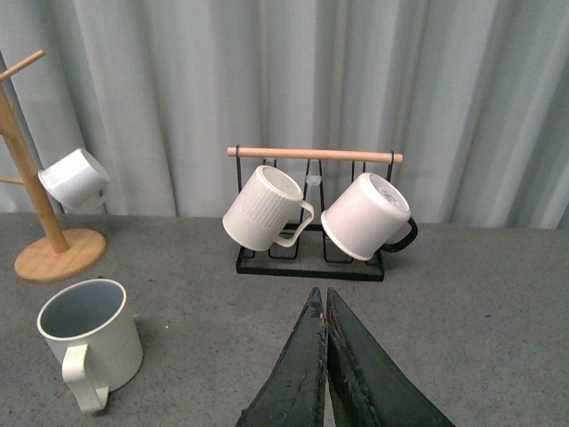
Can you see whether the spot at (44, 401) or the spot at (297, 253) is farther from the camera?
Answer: The spot at (297, 253).
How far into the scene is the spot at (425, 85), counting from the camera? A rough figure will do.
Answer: 58 centimetres.
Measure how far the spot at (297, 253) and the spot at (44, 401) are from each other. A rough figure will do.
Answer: 37 centimetres.
